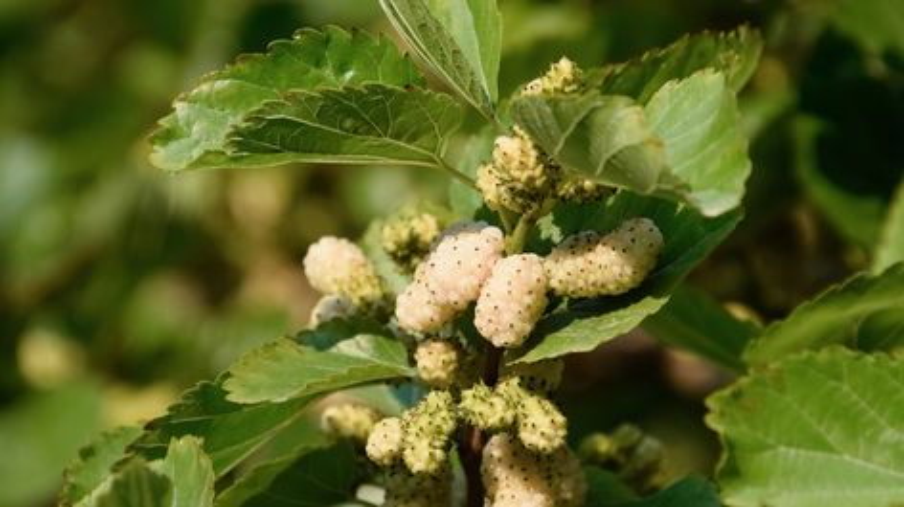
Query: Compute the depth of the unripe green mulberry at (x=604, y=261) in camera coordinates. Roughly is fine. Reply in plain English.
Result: That's 45 cm.
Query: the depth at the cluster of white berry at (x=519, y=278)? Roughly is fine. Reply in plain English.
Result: Looks like 45 cm.
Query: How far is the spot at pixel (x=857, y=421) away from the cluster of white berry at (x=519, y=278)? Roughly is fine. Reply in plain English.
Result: It comes to 8 cm.
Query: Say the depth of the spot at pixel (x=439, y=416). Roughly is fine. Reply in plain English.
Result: The depth is 45 cm.
